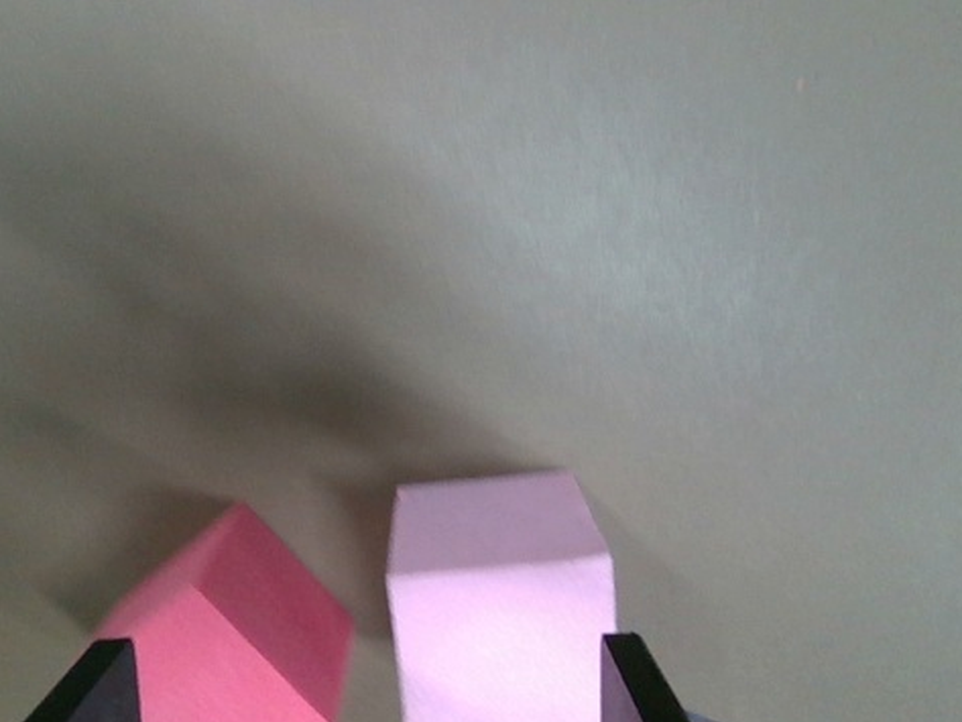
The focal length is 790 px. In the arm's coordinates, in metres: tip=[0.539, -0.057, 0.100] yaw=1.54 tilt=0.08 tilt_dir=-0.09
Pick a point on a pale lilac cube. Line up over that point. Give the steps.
Pale lilac cube: pixel (501, 611)
Where the gripper would land: (389, 475)
Error right in the image: about 0.032 m
Error up in the image: about -0.017 m
Image right, in the arm's axes = (cos(yaw), sin(yaw)) = (cos(1.54), sin(1.54)) = (0.031, 1.000)
Image up, in the arm's axes = (-sin(yaw), cos(yaw)) = (-1.000, 0.031)
Move = error right * image right + error up * image up = 0.032 * (0.031, 1.000) + (-0.017) * (-1.000, 0.031) = (0.018, 0.031) m
Goal = tip + move = (0.539, -0.057) + (0.018, 0.031) = (0.557, -0.026) m
Length of the move = sqrt(0.018^2 + 0.031^2) = 0.036 m
Lined up before the move (within 0.02 m)? 0.036 >= 0.02, so no
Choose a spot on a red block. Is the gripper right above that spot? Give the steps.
Red block: pixel (226, 672)
Where the gripper would land: (389, 475)
Error right in the image: about -0.045 m
Error up in the image: about -0.038 m
Image right, in the arm's axes = (cos(yaw), sin(yaw)) = (cos(1.54), sin(1.54)) = (0.031, 1.000)
Image up, in the arm's axes = (-sin(yaw), cos(yaw)) = (-1.000, 0.031)
Move = error right * image right + error up * image up = -0.045 * (0.031, 1.000) + (-0.038) * (-1.000, 0.031) = (0.037, -0.046) m
Goal = tip + move = (0.539, -0.057) + (0.037, -0.046) = (0.576, -0.103) m
Length of the move = sqrt(0.037^2 + (-0.046)^2) = 0.059 m
Lined up (within 0.02 m)? 0.059 >= 0.02, so no
